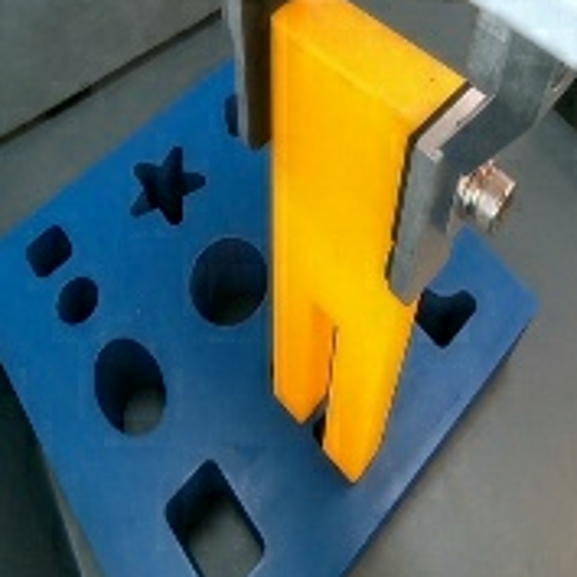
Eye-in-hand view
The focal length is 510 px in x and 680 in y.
> Which lies at the greater depth: point (x=128, y=444) or point (x=510, y=402)? Return JSON.
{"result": "point (x=510, y=402)"}
> I need the actual distance from point (x=50, y=213) to point (x=516, y=506), not the on-screen one. In centimetres, please. A rough figure will do. Return JSON.
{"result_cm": 29}
> Depth check: which is nearer the camera, point (x=516, y=506) or point (x=376, y=304)? Return JSON.
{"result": "point (x=376, y=304)"}
> How much extra depth does point (x=50, y=213) have over point (x=360, y=79) (centimetres)? A rough figure will do. Return JSON.
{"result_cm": 18}
> Depth of point (x=311, y=259) from the viewer (centimetres)? A rough figure will do. Return JSON.
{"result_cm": 17}
> Please compute the straight-line distance between point (x=311, y=259) and point (x=128, y=444). In centimetres, please. A rough figure will do. Return JSON.
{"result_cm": 13}
> what's the real distance point (x=360, y=79) to point (x=376, y=304)
In centimetres, please. A rough figure will do. Return JSON.
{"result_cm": 5}
